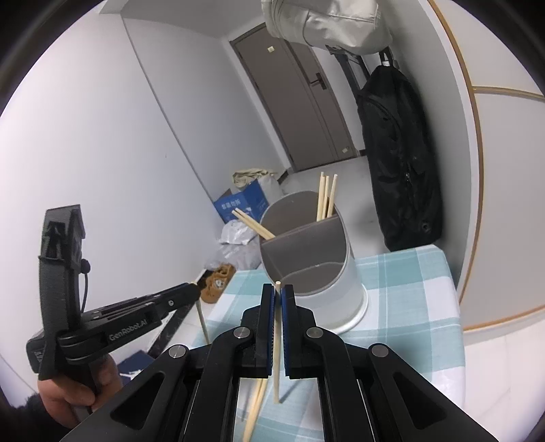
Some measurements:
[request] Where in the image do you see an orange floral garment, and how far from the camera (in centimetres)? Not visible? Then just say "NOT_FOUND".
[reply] NOT_FOUND
[request] Do you have the holder in sight? (Y/N)
[reply] Y
